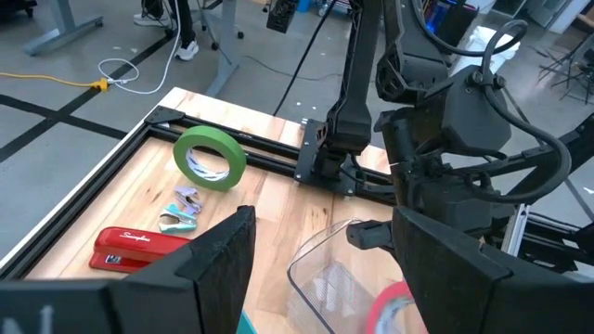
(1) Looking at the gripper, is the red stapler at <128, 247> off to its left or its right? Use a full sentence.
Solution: To center on the red stapler at <128, 247>, the arm must translate left.
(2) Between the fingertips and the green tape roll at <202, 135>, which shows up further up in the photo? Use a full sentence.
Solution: In the photo, the green tape roll at <202, 135> appears further up.
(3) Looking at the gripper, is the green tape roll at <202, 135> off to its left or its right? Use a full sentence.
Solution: To center on the green tape roll at <202, 135>, the arm must translate left.
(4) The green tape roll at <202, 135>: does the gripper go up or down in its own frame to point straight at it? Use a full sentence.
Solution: In the tool frame, the vertical direction toward the green tape roll at <202, 135> is down.
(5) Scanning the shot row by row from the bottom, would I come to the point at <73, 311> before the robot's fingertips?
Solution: Yes.
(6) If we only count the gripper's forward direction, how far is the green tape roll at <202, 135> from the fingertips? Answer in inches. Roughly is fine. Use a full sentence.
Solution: Depth-wise, along the approach, the green tape roll at <202, 135> lies in front of the fingers by 14 inches.
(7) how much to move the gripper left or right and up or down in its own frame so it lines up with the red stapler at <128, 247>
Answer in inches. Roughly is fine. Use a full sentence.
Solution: Aligning the claw with the red stapler at <128, 247> in the end effector's frame takes 9 inches to the left and 7 inches down.
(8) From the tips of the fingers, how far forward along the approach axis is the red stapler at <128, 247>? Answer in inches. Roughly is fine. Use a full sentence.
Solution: For the fingertips to be even with the red stapler at <128, 247>, the arm must advance 9 inches.
